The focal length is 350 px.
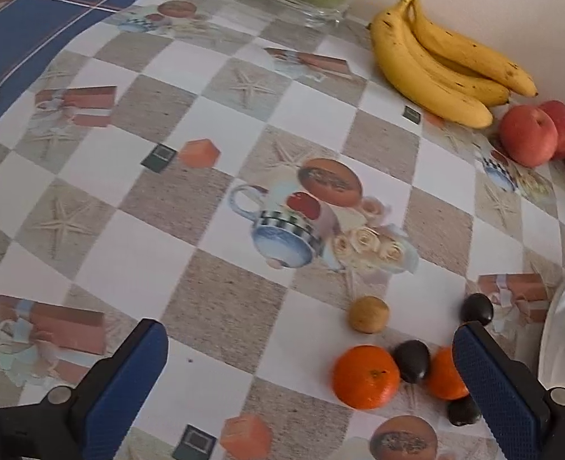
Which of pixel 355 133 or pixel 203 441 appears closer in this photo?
pixel 203 441

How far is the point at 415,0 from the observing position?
30.1cm

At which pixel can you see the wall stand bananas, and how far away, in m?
(442,66), 0.329 m

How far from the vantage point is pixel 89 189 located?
0.23 m

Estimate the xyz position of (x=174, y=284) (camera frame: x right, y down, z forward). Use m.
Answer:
(-0.069, 0.035, 0.212)

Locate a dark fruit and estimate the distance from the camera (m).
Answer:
[411, 360], 0.195 m

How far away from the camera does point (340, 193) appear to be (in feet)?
0.86

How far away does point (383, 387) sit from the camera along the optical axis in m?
0.17

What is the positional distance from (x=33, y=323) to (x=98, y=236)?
78 mm

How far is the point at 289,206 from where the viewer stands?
25.1 cm

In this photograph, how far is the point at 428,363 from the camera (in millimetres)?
195

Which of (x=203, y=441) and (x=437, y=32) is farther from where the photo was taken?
(x=437, y=32)

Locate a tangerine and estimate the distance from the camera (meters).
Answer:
[366,377], 0.174 meters

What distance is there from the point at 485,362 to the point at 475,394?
0.01 meters

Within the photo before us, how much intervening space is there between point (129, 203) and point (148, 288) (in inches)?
2.53

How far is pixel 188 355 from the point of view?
0.636 feet

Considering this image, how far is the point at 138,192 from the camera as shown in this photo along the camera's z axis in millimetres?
235

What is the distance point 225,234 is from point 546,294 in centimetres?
29.8

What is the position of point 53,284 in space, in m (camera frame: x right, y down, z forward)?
(-0.155, 0.037, 0.194)

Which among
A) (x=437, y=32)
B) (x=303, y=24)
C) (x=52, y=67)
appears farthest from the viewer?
(x=303, y=24)
